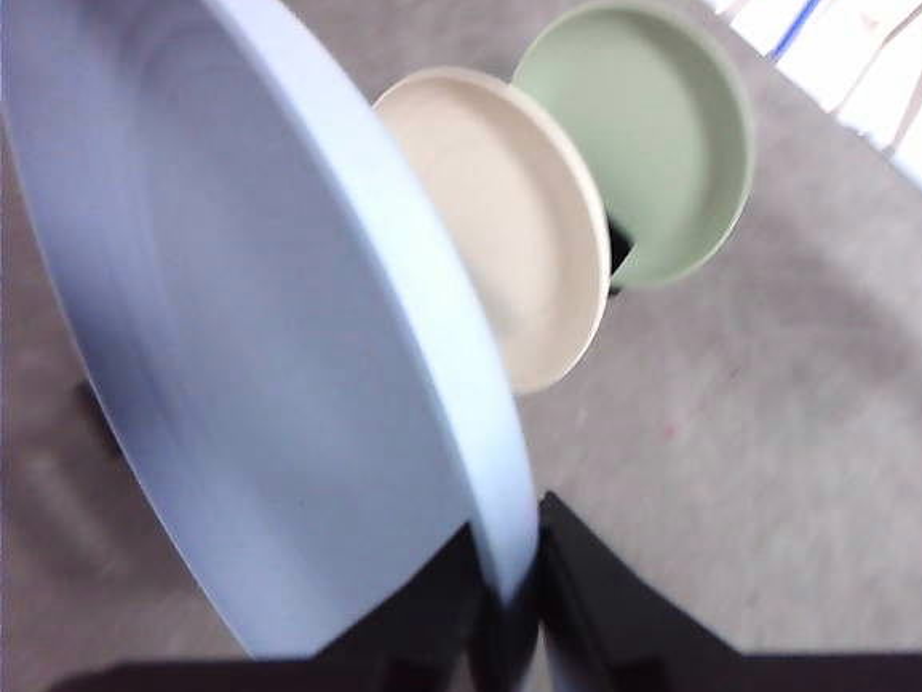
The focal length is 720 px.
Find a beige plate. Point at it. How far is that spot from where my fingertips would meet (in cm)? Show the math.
Where the fingertips would meet: pixel (529, 544), depth ~ 12.3 cm
Beige plate: pixel (508, 184), depth ~ 41.8 cm
Forward = object depth - fingertip depth = 41.8 - 12.3 = 29.5 cm
Right of the fingertips ~ -0.9 cm
Down from the fingertips ~ -13.7 cm
Straight-line distance = sqrt(forward**2 + right**2 + down**2) = sqrt(29.5**2 + (-0.9)**2 + (-13.7)**2) = 32.5 cm
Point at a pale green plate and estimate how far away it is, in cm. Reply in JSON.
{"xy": [647, 101], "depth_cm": 49.4}
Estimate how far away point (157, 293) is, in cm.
20.8
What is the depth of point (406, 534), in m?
0.16
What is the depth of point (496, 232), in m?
0.44
